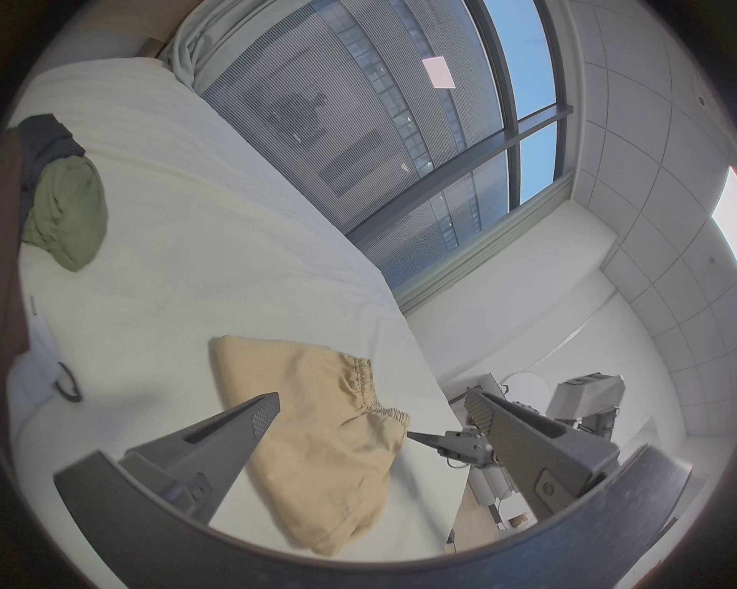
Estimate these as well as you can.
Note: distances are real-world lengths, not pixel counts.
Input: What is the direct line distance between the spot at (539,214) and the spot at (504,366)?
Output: 1817 mm
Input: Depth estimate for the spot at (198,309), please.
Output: 195 mm
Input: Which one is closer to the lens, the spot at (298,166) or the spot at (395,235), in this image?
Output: The spot at (298,166)
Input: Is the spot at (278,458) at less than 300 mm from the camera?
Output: Yep
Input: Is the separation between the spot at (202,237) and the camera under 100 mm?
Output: Nope
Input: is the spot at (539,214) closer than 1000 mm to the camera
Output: Nope
